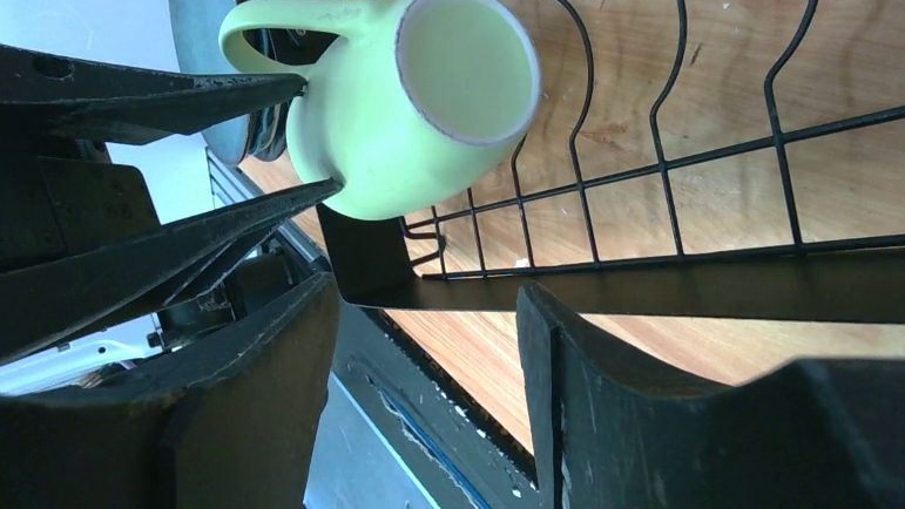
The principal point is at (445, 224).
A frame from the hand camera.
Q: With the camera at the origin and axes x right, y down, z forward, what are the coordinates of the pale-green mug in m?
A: (-0.010, -0.033, 0.154)
